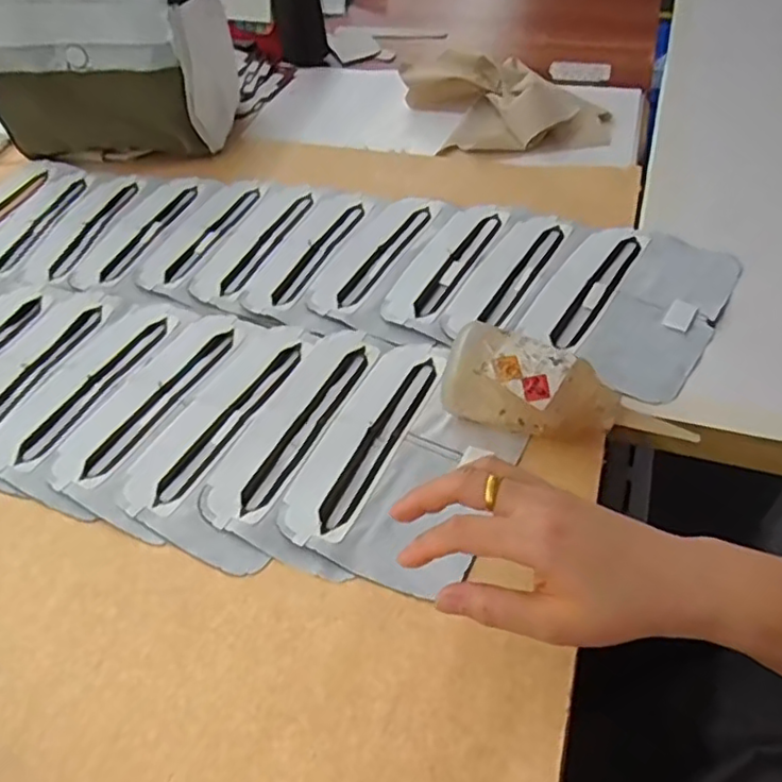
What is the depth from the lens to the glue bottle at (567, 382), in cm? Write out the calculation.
Edge pixels: (446, 364), (699, 436)
True span across the view ≈ 18.1 cm
Span in the image = √((699 - 446)² + (436 - 364)²) = 263 px
Focal length ≈ 670 px
Distance from the camera = focal length × true span / span in the image = 670 × 18.1 / 263 = 46.1 cm
